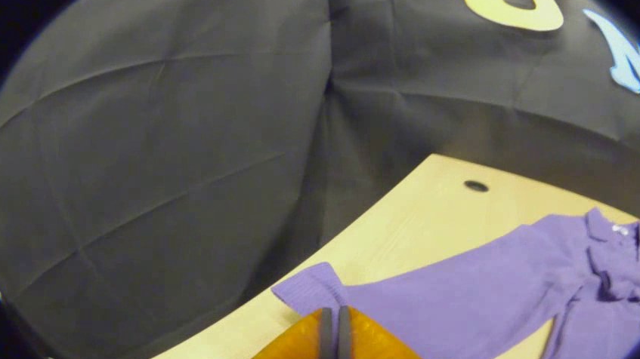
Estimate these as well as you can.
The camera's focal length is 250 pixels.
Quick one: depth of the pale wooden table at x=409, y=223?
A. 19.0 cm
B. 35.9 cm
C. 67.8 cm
B
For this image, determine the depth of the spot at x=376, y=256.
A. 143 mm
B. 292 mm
B
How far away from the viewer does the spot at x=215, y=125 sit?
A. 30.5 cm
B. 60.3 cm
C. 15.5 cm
B
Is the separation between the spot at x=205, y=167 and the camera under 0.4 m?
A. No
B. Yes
A
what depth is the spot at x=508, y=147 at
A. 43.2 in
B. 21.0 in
B
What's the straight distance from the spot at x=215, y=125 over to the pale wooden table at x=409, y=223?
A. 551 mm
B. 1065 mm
A
